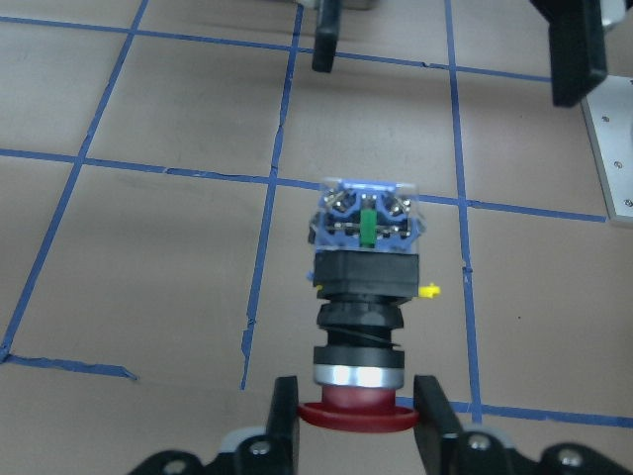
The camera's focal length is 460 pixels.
Q1. Can you tell me the distance from the gripper's fingers to the button at [364, 287]? Answer in cm. Roughly is fine.
A1. around 5 cm

